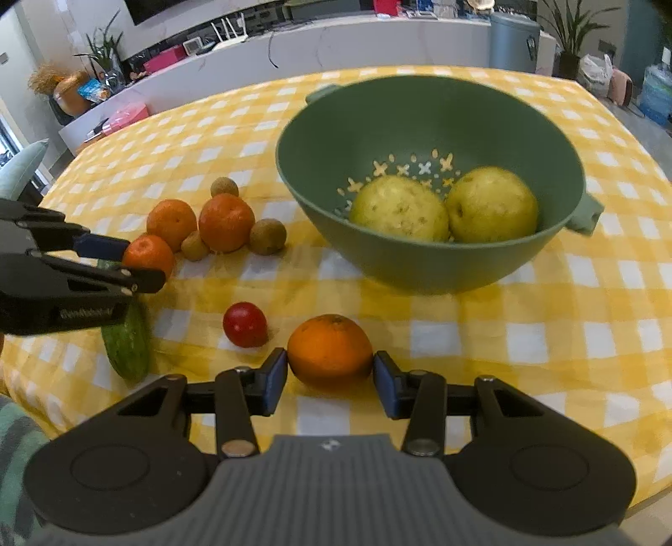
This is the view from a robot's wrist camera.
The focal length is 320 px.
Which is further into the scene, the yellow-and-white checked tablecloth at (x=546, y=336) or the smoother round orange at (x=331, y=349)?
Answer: The yellow-and-white checked tablecloth.
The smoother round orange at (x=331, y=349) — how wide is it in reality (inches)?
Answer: 1.5in.
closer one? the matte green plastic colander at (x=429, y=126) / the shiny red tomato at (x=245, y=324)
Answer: The shiny red tomato.
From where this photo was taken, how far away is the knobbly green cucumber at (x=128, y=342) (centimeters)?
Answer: 18.6cm.
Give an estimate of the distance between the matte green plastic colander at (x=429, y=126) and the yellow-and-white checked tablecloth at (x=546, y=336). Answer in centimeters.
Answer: 20.0cm.
